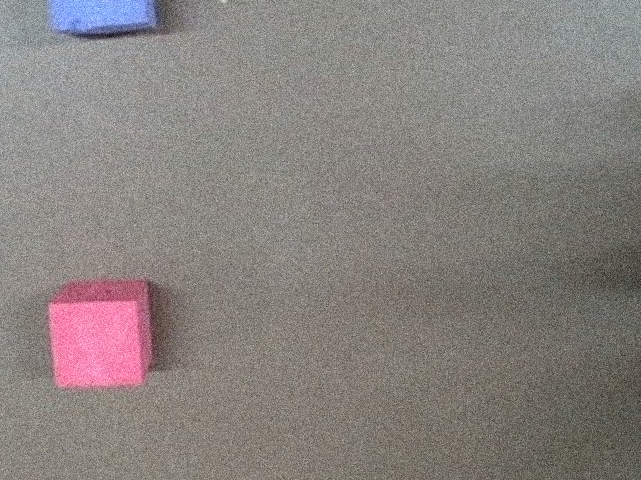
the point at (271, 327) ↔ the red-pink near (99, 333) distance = 131 mm
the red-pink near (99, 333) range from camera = 573 mm
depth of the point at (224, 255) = 629 mm
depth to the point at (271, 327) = 642 mm
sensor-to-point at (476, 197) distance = 637 mm
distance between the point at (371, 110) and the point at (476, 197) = 99 mm
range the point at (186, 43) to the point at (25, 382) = 279 mm
